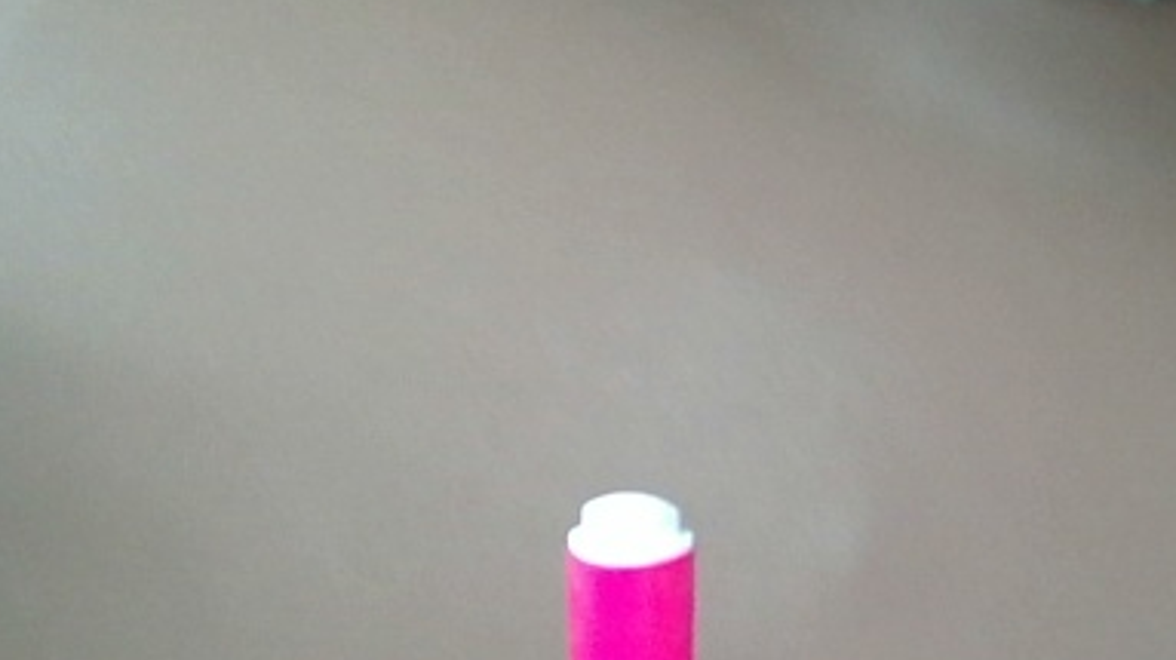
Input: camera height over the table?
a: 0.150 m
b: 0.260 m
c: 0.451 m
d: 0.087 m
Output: c
